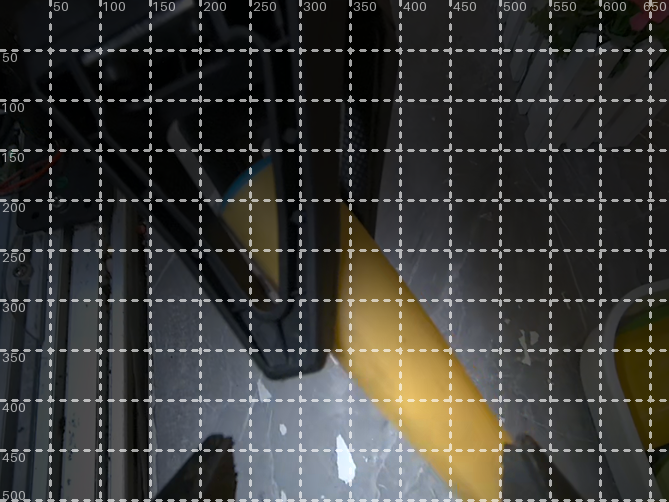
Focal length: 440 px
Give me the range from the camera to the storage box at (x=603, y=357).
26.5 cm.
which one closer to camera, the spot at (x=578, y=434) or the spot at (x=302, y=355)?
The spot at (x=302, y=355).
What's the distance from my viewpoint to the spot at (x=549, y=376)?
32.2 cm.
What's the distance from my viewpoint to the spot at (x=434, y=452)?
11.0 cm.
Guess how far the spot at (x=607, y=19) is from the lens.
26.2 cm.
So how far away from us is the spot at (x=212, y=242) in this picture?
10.4 cm.
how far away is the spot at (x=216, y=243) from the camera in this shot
10.5 cm.
